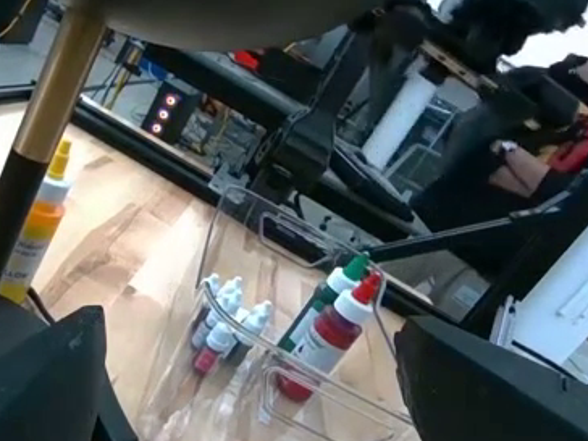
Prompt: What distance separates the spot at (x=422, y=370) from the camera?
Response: Approximately 10.1 cm.

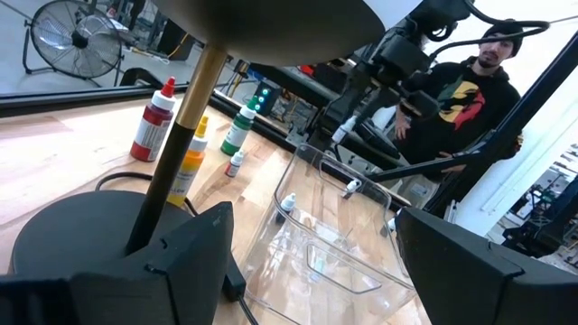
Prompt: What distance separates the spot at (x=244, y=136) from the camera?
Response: Approximately 58.5 cm.

